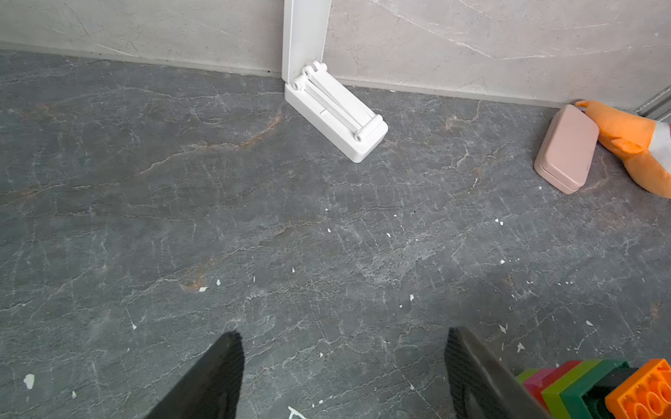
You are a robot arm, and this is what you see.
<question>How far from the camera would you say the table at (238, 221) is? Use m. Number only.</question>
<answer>0.343</answer>
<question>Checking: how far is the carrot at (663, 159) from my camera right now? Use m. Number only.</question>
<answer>0.454</answer>
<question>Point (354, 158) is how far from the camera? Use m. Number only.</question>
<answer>0.399</answer>
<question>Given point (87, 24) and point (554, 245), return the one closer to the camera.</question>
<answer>point (87, 24)</answer>
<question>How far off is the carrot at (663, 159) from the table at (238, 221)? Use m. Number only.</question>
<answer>0.621</answer>
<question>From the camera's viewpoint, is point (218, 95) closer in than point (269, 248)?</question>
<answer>No.</answer>
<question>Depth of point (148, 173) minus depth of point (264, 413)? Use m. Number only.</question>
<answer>0.057</answer>
